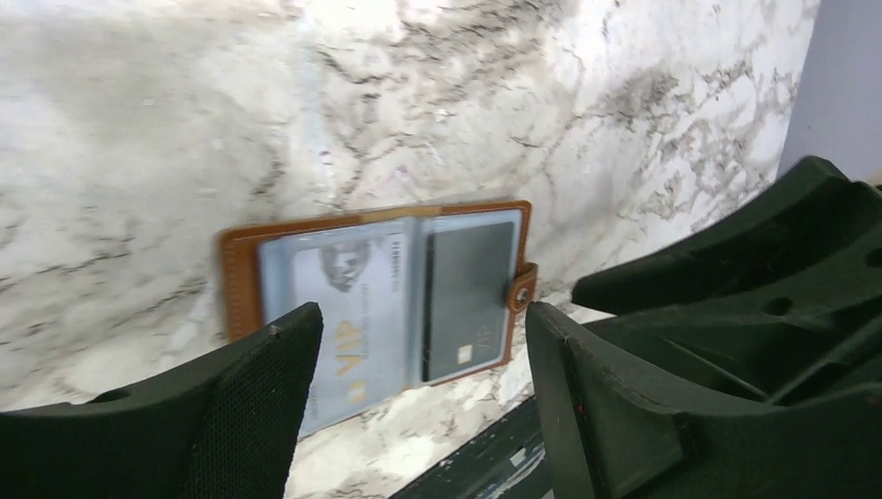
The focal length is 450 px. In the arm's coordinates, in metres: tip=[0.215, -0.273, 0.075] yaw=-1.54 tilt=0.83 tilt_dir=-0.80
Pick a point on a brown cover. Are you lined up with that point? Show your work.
Brown cover: at (240, 239)
Where the gripper would land if lowered straight down: (345, 264)
Gap right in the picture ≈ -0.038 m
Gap up in the picture ≈ 0.016 m
Picture right, in the arm's axes = (cos(yaw), sin(yaw)) = (cos(-1.54), sin(-1.54)) = (0.031, -1.000)
Picture up, in the arm's axes = (-sin(yaw), cos(yaw)) = (1.000, 0.031)
Move = gap right · picture right + gap up · picture up = -0.038 · (0.031, -1.000) + 0.016 · (1.000, 0.031) = (0.015, 0.038) m
New position = tip + move = (0.215, -0.273) + (0.015, 0.038) = (0.230, -0.235) m
Length of the move = √(0.015² + 0.038²) = 0.041 m
Lined up (within 0.02 m)? 0.041 ≥ 0.02, so no
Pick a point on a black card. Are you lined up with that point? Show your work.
Black card: at (469, 254)
Where the gripper would land if lowered straight down: (345, 264)
Gap right in the picture ≈ 0.069 m
Gap up in the picture ≈ -0.011 m, after correcting for the viewing angle (in raw pixels, the point is above the landing spot)
Picture right, in the arm's axes = (cos(yaw), sin(yaw)) = (cos(-1.54), sin(-1.54)) = (0.031, -1.000)
Picture up, in the arm's axes = (-sin(yaw), cos(yaw)) = (1.000, 0.031)
Move = gap right · picture right + gap up · picture up = 0.069 · (0.031, -1.000) + (-0.011) · (1.000, 0.031) = (-0.009, -0.069) m
New position = tip + move = (0.215, -0.273) + (-0.009, -0.069) = (0.206, -0.342) m
Length of the move = √((-0.009)² + (-0.069)²) = 0.070 m
Lined up (within 0.02 m)? 0.070 ≥ 0.02, so no
